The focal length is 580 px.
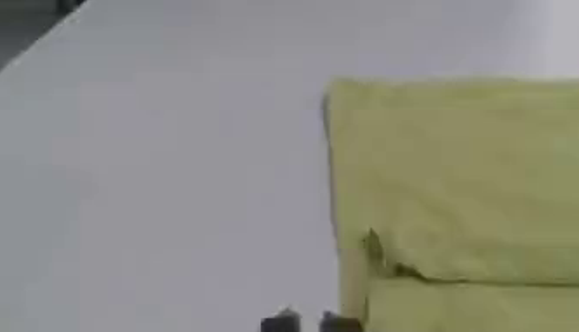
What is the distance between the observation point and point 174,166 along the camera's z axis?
1.196 feet

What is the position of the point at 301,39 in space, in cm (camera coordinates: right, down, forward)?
(1.1, -11.6, 53.3)

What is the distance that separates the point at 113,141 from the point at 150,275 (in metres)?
0.14

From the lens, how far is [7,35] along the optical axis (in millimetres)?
1599

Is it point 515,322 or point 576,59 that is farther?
point 576,59

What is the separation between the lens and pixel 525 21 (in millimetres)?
530

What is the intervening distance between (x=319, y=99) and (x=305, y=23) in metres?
0.17

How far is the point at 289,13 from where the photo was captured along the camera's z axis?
59.6 cm

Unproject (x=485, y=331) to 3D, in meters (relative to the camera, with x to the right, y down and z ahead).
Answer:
(0.081, 0.069, 0.237)

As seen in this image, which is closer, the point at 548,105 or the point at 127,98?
the point at 548,105

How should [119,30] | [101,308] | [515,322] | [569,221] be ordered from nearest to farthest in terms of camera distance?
1. [515,322]
2. [101,308]
3. [569,221]
4. [119,30]

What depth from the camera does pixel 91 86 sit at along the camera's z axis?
1.569 feet

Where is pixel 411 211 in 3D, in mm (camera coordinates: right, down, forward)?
(65, 24, 308)

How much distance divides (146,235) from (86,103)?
18.7cm

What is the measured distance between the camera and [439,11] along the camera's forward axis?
569mm

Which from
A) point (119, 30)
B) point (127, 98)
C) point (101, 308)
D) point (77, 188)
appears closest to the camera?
point (101, 308)

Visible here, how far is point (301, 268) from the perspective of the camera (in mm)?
279

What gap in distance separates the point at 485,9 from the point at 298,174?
0.33 meters

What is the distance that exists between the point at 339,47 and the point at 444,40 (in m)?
0.09

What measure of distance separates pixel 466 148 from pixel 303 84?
146 mm

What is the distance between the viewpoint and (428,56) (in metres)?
0.48

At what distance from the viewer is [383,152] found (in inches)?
14.16

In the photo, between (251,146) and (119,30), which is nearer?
(251,146)
